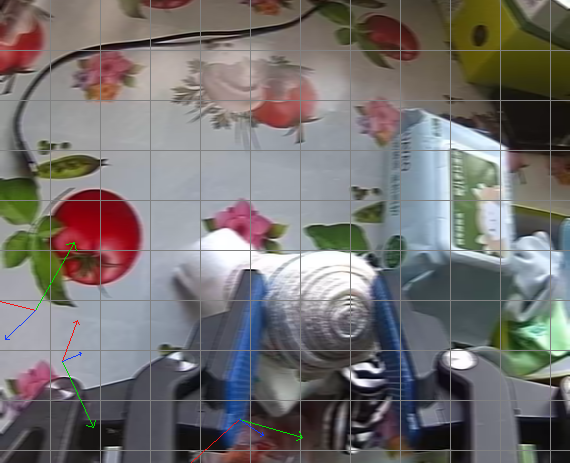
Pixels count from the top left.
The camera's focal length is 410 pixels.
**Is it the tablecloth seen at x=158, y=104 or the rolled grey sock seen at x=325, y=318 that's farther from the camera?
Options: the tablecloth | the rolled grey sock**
the tablecloth

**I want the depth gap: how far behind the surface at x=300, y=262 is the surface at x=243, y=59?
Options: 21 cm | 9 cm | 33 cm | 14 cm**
21 cm

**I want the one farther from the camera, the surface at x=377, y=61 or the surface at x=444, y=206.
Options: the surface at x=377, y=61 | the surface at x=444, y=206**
the surface at x=377, y=61

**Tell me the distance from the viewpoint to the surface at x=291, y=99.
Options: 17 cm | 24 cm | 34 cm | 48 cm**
34 cm

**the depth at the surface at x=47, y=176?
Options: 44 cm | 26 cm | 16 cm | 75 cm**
26 cm

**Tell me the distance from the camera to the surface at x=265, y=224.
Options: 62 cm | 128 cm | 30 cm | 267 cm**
30 cm

